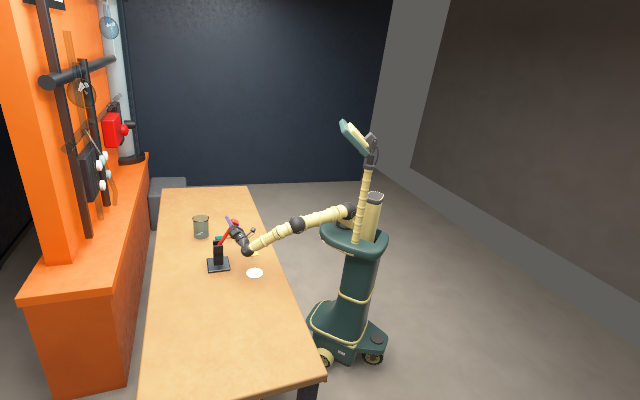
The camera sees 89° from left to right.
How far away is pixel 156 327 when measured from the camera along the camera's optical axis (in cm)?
152.4

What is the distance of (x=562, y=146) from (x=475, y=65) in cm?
201.0

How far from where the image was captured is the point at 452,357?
8.414ft

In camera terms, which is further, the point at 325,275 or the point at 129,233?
the point at 325,275

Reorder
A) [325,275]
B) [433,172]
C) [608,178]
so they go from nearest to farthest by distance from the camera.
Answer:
[325,275] → [608,178] → [433,172]

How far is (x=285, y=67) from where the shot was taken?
463.3cm

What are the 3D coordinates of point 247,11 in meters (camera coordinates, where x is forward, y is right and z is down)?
(4.171, -0.932, -2.424)

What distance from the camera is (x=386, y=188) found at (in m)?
5.763

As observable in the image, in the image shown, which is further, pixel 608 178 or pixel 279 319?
pixel 608 178

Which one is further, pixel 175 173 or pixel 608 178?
pixel 175 173

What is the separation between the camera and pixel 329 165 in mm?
5584

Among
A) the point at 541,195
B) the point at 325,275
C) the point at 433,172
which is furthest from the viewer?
the point at 433,172

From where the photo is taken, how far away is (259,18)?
425.3 centimetres

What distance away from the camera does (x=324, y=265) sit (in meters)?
3.468

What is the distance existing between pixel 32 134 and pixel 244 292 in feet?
4.185

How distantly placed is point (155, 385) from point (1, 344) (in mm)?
1810

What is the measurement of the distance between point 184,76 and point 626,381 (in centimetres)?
543.4

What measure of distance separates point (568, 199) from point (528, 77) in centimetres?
177.4

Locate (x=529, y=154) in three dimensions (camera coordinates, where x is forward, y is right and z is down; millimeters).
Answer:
(4585, 2961, -643)

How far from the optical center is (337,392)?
7.172ft

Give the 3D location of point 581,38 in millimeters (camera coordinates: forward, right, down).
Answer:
(3918, 3159, -1951)

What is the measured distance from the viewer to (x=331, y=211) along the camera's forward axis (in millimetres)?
1937

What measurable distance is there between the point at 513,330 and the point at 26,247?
465.9 cm
